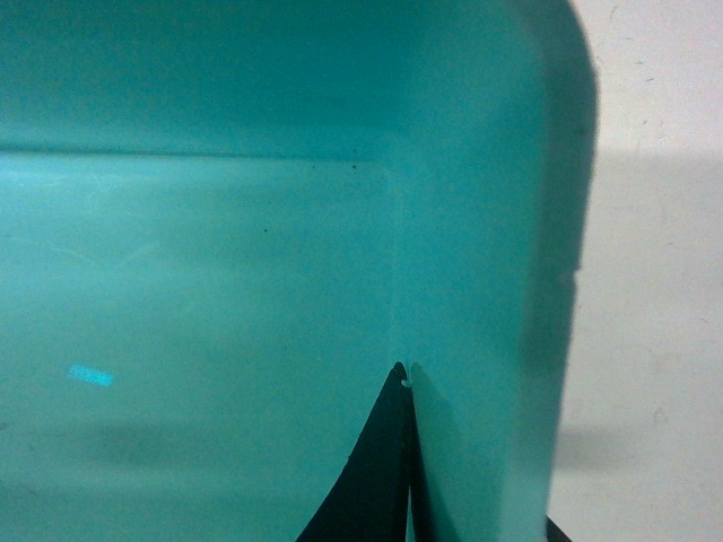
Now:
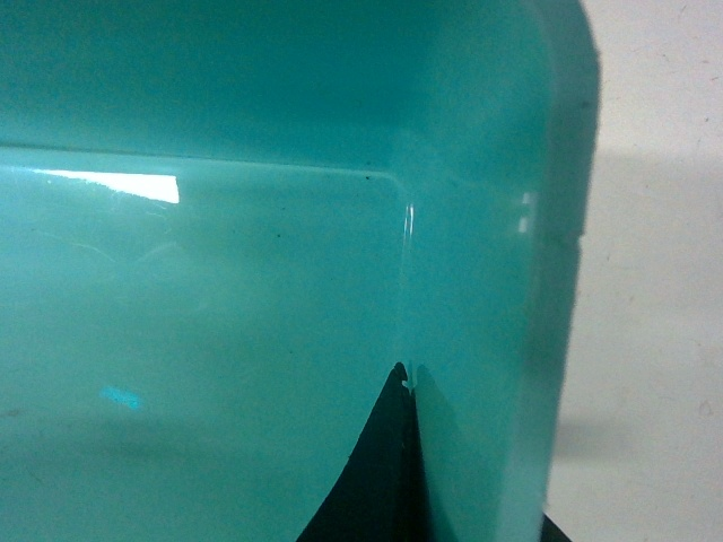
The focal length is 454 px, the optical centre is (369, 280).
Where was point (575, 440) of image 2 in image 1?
[576, 447]
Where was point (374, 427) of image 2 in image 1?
on the gripper
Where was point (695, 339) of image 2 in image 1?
[694, 341]
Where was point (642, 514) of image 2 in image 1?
[645, 519]
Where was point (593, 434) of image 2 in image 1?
[594, 440]
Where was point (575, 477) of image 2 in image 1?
[577, 484]
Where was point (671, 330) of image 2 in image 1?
[670, 333]
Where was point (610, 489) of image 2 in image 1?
[613, 495]
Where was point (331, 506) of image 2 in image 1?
on the gripper
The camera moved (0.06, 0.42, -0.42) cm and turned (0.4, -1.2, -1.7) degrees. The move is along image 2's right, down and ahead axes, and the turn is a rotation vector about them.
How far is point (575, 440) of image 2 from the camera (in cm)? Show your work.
Match in image 1: (576, 447)
Lens distortion: small
Corrected for the turn = (576, 447) rotated by (-0.4, 1.2, 1.7) degrees = (583, 459)
Disparity in y = 459 - 440 = 19 px
Pixels from centre = 459 - 280 = 179 px
Depth = (focal length * move down - pixels from centre * move ahead) / disparity = (454 * 0.42 - 179 * (-0.42)) / 19 = (190.68 - (-75.18)) / 19 = 265.86 / 19 = 14.0 cm
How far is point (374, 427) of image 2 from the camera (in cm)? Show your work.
Match in image 1: it moves with the camera, so can't triangulate
Depth by eye ~ 7.8 cm
